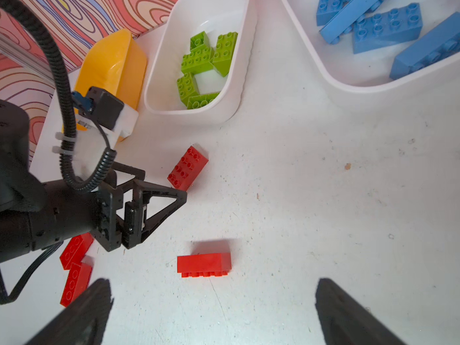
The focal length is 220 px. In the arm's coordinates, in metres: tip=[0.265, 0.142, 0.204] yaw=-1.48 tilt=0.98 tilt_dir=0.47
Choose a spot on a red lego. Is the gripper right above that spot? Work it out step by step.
Red lego: at (208, 265)
Spot straight below the gripper: (291, 276)
Offset right in the image: about -0.089 m
Offset up in the image: about 0.012 m
Image right, in the arm's axes = (cos(yaw), sin(yaw)) = (cos(-1.48), sin(-1.48)) = (0.091, -0.996)
Image up, in the arm's axes = (-sin(yaw), cos(yaw)) = (0.996, 0.091)
Move = offset right * image right + offset up * image up = -0.089 * (0.091, -0.996) + 0.012 * (0.996, 0.091) = (0.004, 0.090) m
New position = tip + move = (0.265, 0.142) + (0.004, 0.090) = (0.269, 0.232) m
Length of the move = sqrt(0.004^2 + 0.090^2) = 0.090 m
Lined up (within 0.02 m)? 0.090 >= 0.02, so no
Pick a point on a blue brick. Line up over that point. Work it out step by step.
Blue brick: at (395, 27)
Spot straight below the gripper: (291, 276)
Offset right in the image: about 0.155 m
Offset up in the image: about 0.241 m
Image right, in the arm's axes = (cos(yaw), sin(yaw)) = (cos(-1.48), sin(-1.48)) = (0.091, -0.996)
Image up, in the arm's axes = (-sin(yaw), cos(yaw)) = (0.996, 0.091)
Move = offset right * image right + offset up * image up = 0.155 * (0.091, -0.996) + 0.241 * (0.996, 0.091) = (0.254, -0.132) m
New position = tip + move = (0.265, 0.142) + (0.254, -0.132) = (0.519, 0.010) m
Length of the move = sqrt(0.254^2 + (-0.132)^2) = 0.286 m
Lined up to begin with (within 0.02 m)? 0.286 >= 0.02, so no
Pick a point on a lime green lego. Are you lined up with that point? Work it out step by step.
Lime green lego: at (226, 42)
Spot straight below the gripper: (291, 276)
Offset right in the image: about -0.040 m
Offset up in the image: about 0.307 m
Image right, in the arm's axes = (cos(yaw), sin(yaw)) = (cos(-1.48), sin(-1.48)) = (0.091, -0.996)
Image up, in the arm's axes = (-sin(yaw), cos(yaw)) = (0.996, 0.091)
Move = offset right * image right + offset up * image up = -0.040 * (0.091, -0.996) + 0.307 * (0.996, 0.091) = (0.302, 0.068) m
New position = tip + move = (0.265, 0.142) + (0.302, 0.068) = (0.567, 0.210) m
Length of the move = sqrt(0.302^2 + 0.068^2) = 0.310 m
Lined up (within 0.02 m)? 0.310 >= 0.02, so no
